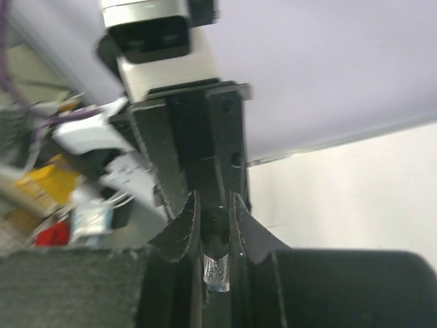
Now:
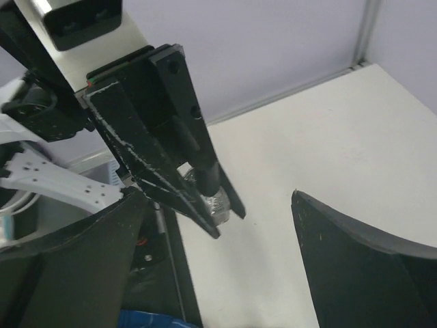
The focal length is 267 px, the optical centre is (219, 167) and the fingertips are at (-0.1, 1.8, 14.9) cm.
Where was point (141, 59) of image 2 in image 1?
[199, 89]
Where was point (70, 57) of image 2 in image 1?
[139, 71]
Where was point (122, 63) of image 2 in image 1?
[182, 89]
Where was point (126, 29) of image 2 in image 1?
[197, 58]
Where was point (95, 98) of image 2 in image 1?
[138, 113]
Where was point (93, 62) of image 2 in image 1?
[158, 80]
